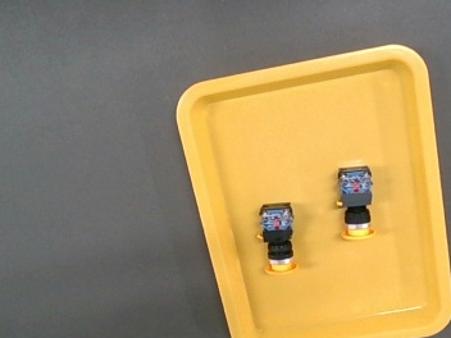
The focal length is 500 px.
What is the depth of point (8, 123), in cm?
56.8
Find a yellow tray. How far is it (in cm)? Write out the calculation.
Location: (268, 135)
Opposite edges: (203, 222), (440, 186)
Apparent size = sqrt((440 - 203)**2 + (222 - 186)**2) = 240 px
Real size ~ 26.7 cm
Depth = focal length * real size / apparent size = 500 * 26.7 / 240 = 55.6 cm
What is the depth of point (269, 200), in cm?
57.8
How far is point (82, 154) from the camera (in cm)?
57.4
